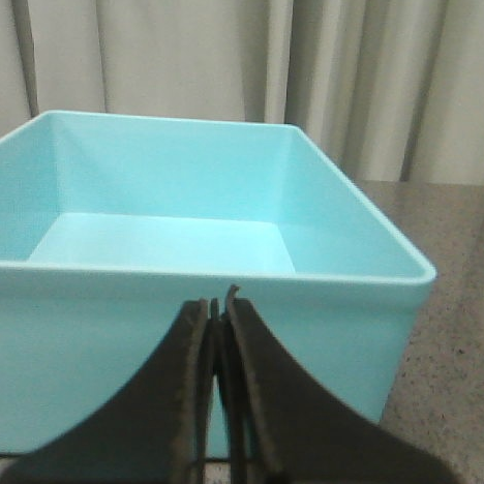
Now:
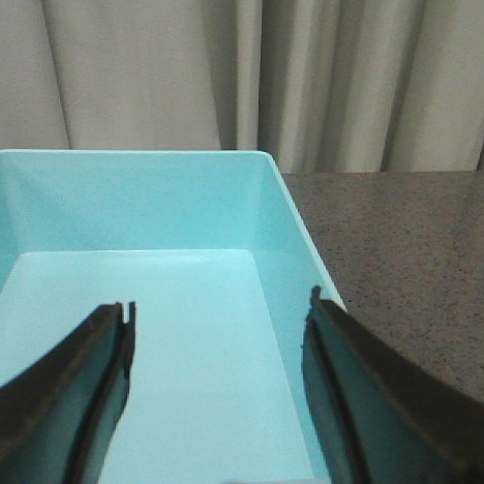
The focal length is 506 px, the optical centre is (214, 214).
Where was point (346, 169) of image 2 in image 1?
[368, 176]
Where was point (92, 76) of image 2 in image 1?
[134, 73]
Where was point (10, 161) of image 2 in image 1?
[60, 121]
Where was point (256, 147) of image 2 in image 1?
hidden
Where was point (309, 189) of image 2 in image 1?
hidden
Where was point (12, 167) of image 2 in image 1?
[62, 126]
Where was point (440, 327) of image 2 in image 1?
[461, 285]
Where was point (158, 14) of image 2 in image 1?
[198, 19]
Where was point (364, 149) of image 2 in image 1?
[385, 156]
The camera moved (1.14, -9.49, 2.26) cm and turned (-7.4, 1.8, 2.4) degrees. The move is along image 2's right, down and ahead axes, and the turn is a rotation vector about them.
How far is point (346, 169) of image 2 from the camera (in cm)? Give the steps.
Match in image 1: (368, 176)
Lens distortion: small
Without the rotation = (368, 176) rotated by (7.4, -1.8, -2.4) degrees = (350, 104)
Disparity in y = 104 - 169 = -65 px
Pixels from centre = 104 - 214 = -110 px
Depth = (focal length × move down - pixels from centre × move ahead) / disparity = (506 × (-9.49) - (-110) × 2.26) / (-65) = (-4801.94 - (-248.6)) / (-65) = -4553.34 / (-65) = 70.1 cm
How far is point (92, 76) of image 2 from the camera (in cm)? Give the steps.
Match in image 1: (134, 73)
Lens distortion: small
Without the rotation = (134, 73) rotated by (7.4, -1.8, -2.4) degrees = (106, 3)
Disparity in y = 3 - 76 = -73 px
Pixels from centre = 3 - 214 = -211 px
Depth = (focal length × move down - pixels from centre × move ahead) / disparity = (506 × (-9.49) - (-211) × 2.26) / (-73) = (-4801.94 - (-476.86)) / (-73) = -4325.08 / (-73) = 59.2 cm
